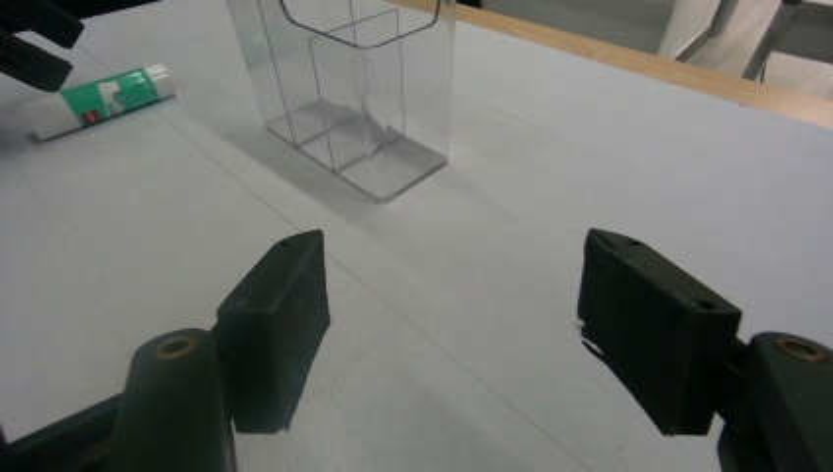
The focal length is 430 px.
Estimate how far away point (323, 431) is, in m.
0.153
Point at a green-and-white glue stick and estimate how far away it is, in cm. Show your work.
Pixel: (71, 111)
Endpoints: (93, 83), (104, 118)
Span in pixels = √((104 - 93)² + (118 - 83)²) = 37 px
Real span ≈ 2.5 cm
Distance from the camera = focal length × real span / span in pixels = 430 × 2.5 / 37 = 29.1 cm
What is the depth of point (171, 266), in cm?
21.1
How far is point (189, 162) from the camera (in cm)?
27.5
